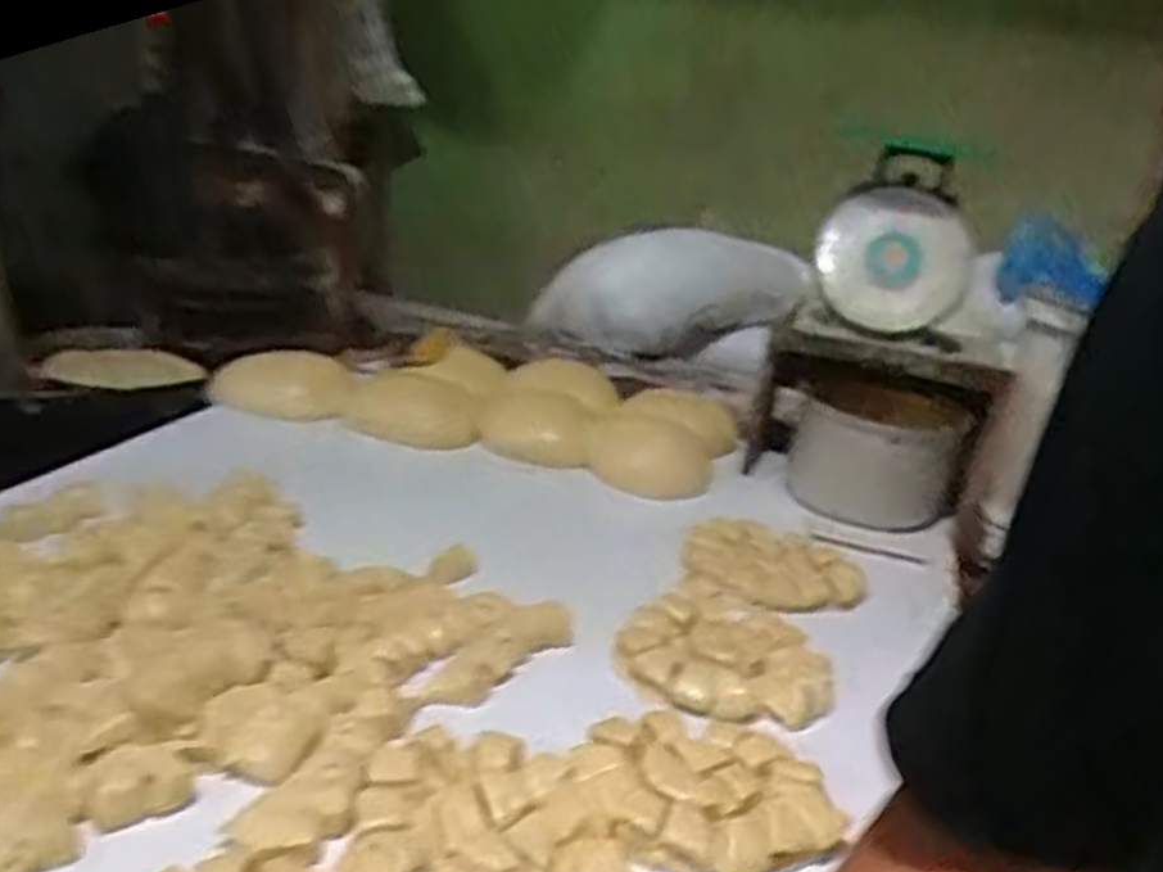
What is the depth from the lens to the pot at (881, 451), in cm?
134.5
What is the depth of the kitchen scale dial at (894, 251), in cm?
140.9
